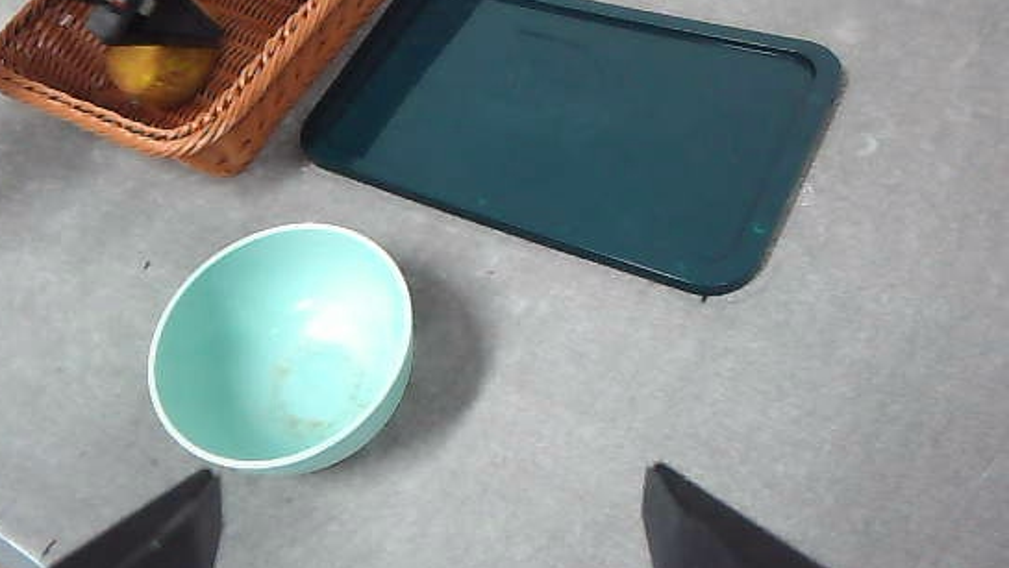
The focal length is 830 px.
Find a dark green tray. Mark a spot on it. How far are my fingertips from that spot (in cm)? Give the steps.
Where the fingertips would meet: at (438, 494), depth ≈ 12.3 cm
Dark green tray: at (600, 121), depth ≈ 45.0 cm
Ahead = object depth - fingertip depth = 45.0 - 12.3 = 32.7 cm
Right of the fingertips ≈ 9.0 cm
Down from the fingertips ≈ -12.3 cm
Total distance = √(ahead² + right² + down²) = √(32.7² + 9.0² + (-12.3)²) = 36.1 cm
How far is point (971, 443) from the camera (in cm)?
33.3
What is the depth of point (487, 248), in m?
0.429
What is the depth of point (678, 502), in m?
0.107
